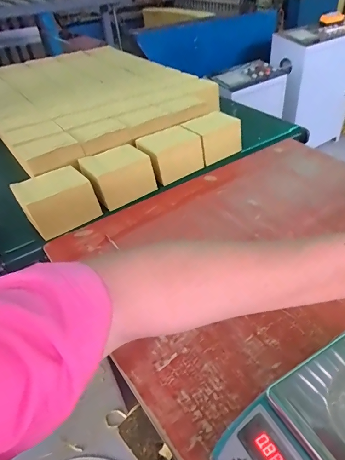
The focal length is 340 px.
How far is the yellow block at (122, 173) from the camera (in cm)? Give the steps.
Edges: (93, 187), (150, 159)
Real span ~ 18.1 cm
Span in the image = sqrt((150 - 93)**2 + (187 - 159)**2) = 64 px
Distance from the camera = focal length * real span / span in the image = 340 * 18.1 / 64 = 96.2 cm
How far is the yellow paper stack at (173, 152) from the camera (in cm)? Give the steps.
Edges: (151, 162), (200, 138)
Real span ~ 16.7 cm
Span in the image = sqrt((200 - 151)**2 + (162 - 138)**2) = 55 px
Distance from the camera = focal length * real span / span in the image = 340 * 16.7 / 55 = 103.2 cm
